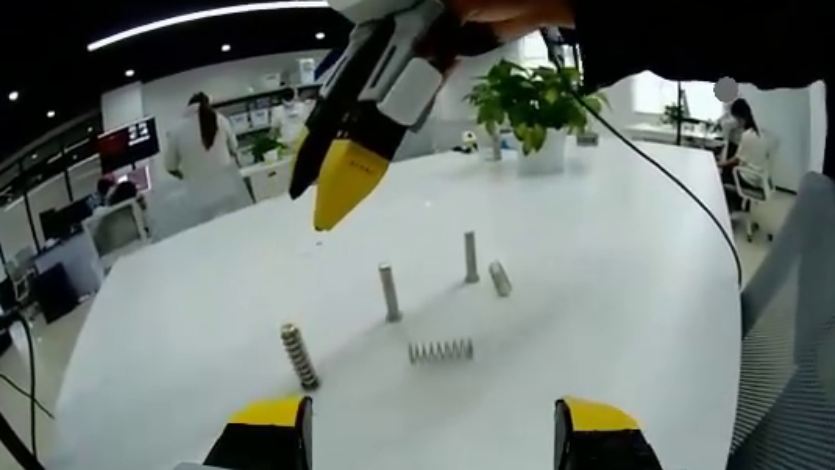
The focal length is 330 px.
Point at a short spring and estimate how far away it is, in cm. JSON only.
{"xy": [456, 348], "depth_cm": 26.7}
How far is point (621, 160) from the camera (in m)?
1.03
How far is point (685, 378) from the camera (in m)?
0.19
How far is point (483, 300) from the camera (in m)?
0.33
